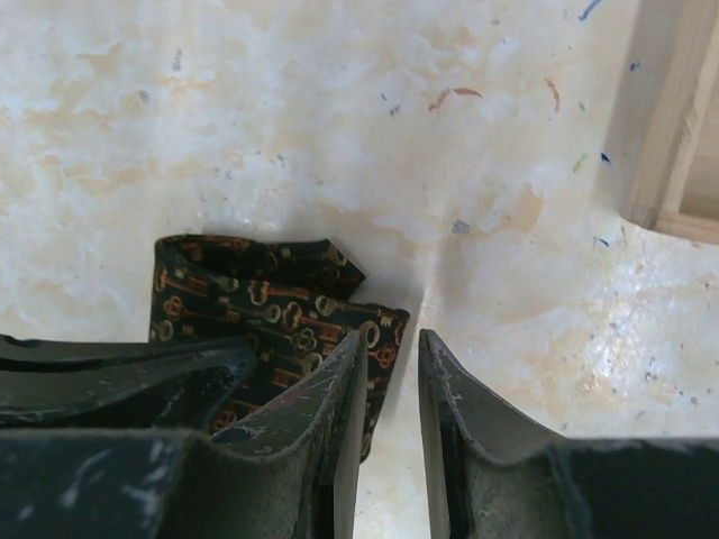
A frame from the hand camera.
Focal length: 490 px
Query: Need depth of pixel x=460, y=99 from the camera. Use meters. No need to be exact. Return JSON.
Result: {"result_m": 0.20}
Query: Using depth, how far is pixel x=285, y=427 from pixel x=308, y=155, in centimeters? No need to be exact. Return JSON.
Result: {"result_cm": 17}
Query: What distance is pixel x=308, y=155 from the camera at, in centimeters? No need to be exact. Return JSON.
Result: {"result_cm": 22}
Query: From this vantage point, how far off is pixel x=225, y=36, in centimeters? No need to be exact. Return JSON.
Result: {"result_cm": 23}
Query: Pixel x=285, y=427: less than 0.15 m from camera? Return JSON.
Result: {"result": true}
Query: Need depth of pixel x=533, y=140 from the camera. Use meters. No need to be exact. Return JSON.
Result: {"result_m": 0.19}
